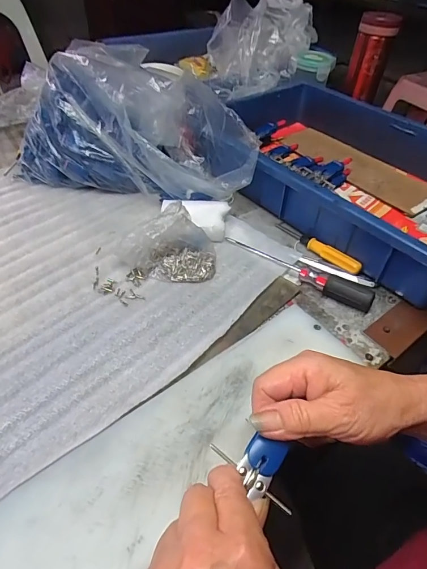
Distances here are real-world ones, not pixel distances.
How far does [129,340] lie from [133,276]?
0.084 metres

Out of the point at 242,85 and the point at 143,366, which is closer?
the point at 143,366

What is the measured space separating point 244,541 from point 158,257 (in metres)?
0.306

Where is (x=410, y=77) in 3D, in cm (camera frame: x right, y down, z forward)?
(85.4, -89.8, 159.3)

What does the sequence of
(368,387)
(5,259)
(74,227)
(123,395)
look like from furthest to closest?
(74,227) > (5,259) > (123,395) > (368,387)

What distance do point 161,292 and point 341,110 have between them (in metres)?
0.488

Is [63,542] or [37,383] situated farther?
[37,383]

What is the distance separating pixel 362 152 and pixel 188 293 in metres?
0.437

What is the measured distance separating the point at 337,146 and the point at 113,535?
2.139 ft

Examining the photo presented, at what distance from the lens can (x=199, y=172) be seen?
1.755ft

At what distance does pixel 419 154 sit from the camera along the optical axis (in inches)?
22.55

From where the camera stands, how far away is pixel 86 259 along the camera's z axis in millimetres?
415

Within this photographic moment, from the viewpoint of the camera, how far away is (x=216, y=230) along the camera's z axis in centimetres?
43.7

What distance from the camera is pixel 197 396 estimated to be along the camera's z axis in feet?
0.988

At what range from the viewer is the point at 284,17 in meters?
0.752

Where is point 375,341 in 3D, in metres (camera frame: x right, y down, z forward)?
(0.158, 0.056, 0.360)

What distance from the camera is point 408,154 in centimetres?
58.4

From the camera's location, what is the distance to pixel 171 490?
0.831ft

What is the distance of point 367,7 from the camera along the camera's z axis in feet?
6.541

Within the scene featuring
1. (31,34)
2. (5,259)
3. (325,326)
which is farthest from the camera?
(31,34)

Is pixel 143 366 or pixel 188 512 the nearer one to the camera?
pixel 188 512

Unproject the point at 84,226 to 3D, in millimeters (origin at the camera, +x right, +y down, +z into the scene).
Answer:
(-160, -72, 458)

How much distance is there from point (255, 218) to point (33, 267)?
0.281 m
